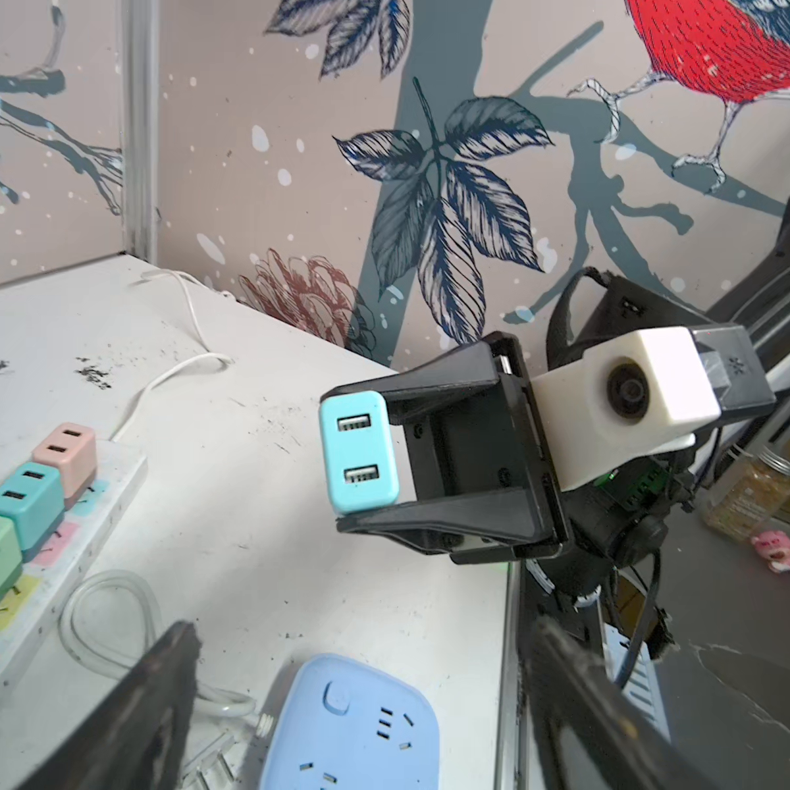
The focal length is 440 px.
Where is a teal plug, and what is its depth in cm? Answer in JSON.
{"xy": [358, 453], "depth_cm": 16.0}
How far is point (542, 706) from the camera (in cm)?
8.6
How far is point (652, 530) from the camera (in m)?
0.324
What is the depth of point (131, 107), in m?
0.705
